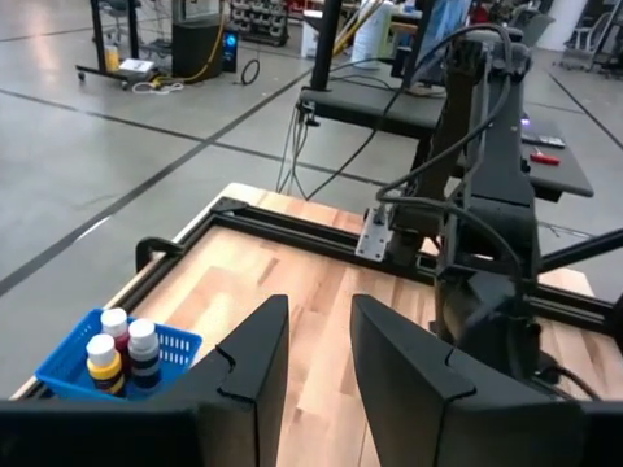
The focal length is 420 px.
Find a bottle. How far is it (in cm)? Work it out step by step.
Location: (103, 356)
Edge pixels: (89, 369), (119, 363)
Size in pixels = sqrt((119 - 89)^2 + (369 - 363)^2) = 31 px
Real size: about 3.1 cm
Depth = focal length * real size / size in pixels = 420 * 3.1 / 31 = 42.0 cm
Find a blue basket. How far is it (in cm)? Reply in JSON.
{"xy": [62, 374], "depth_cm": 49.2}
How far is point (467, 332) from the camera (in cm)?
30.9
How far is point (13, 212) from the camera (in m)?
2.272
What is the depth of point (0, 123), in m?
3.165
